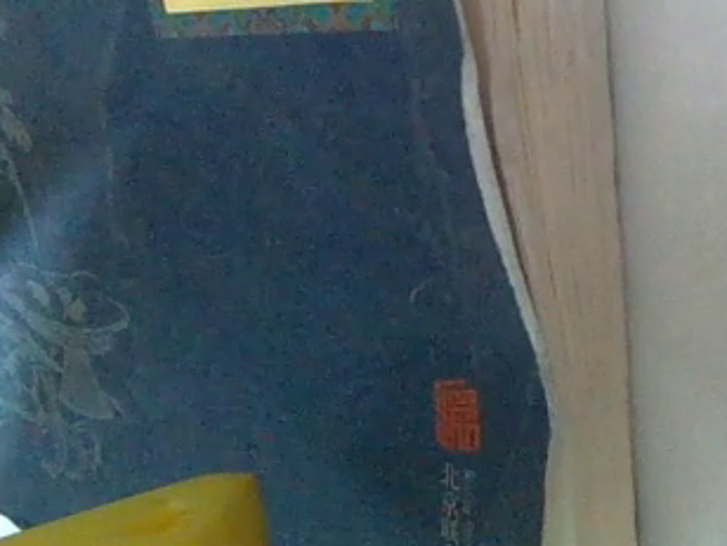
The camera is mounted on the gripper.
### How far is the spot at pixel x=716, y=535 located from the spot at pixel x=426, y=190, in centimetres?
roughly 4.7 cm

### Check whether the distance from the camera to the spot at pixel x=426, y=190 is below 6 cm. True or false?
false

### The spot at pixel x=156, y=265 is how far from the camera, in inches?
roughly 4.5 in

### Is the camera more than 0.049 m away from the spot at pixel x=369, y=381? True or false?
true

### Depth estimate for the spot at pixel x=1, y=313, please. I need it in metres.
roughly 0.144 m

